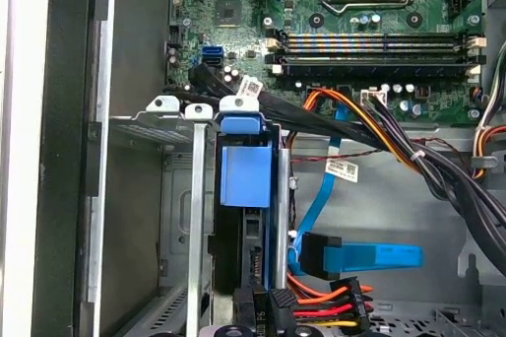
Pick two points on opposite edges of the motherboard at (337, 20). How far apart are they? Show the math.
Physical size ≈ 24.6 cm
Edges: (170, 20), (483, 20)
Size in pixels = 483 - 170 = 313 px
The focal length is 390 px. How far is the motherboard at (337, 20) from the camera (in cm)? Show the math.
Depth = focal length × physical size / size in pixels = 390 × 24.6 / 313 = 30.7 cm
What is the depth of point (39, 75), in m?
0.359
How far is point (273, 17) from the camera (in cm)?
31.5
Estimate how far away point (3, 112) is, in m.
0.360
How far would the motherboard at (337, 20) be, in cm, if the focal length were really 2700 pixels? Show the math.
Depth = focal length × physical size / size in pixels = 2700 × 24.6 / 313 = 212.2 cm
